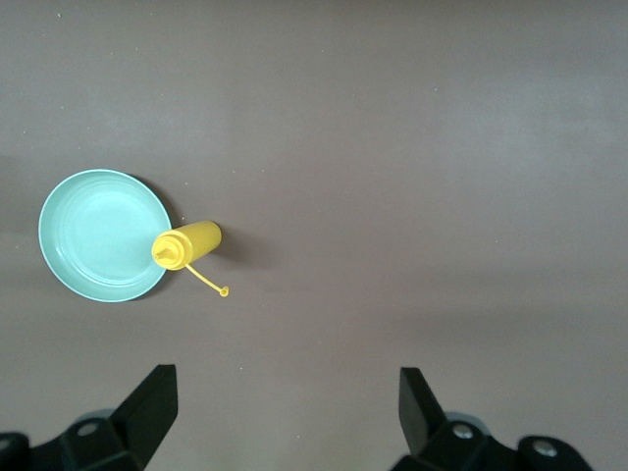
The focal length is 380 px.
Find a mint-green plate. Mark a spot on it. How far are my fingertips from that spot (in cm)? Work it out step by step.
Where the fingertips would meet: pixel (291, 375), depth ≈ 16.4 cm
Mint-green plate: pixel (101, 220), depth ≈ 57.3 cm
Ahead = object depth - fingertip depth = 57.3 - 16.4 = 40.9 cm
Right of the fingertips ≈ -31.6 cm
Down from the fingertips ≈ -8.5 cm
Straight-line distance = √(ahead² + right² + down²) = √(40.9² + (-31.6)² + (-8.5)²) = 52.4 cm
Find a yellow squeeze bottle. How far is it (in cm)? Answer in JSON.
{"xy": [180, 245], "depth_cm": 43.3}
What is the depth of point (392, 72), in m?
0.54
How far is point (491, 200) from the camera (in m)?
0.57
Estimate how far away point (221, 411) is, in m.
0.62
